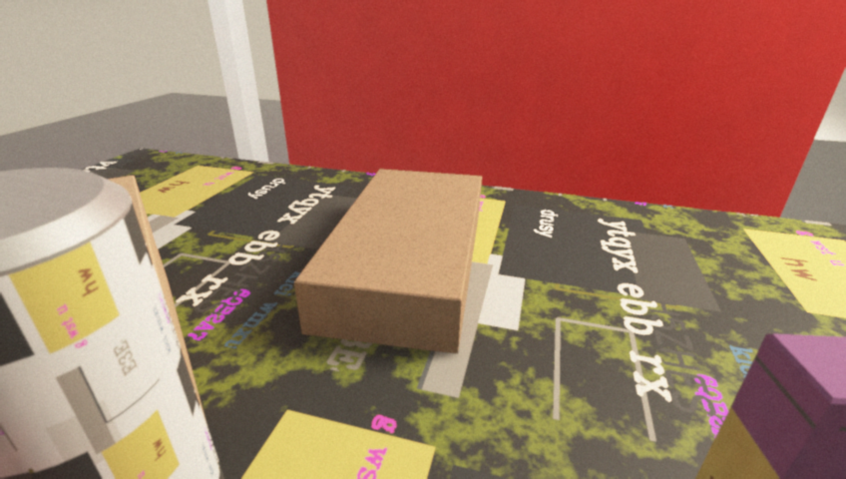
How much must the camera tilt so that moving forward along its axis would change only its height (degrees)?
61 degrees

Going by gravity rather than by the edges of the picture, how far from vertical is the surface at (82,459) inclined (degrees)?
0 degrees

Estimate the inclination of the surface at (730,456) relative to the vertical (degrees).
0 degrees

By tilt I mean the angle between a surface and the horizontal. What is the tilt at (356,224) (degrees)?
0 degrees

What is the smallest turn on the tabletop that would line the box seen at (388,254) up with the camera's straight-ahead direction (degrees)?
10 degrees

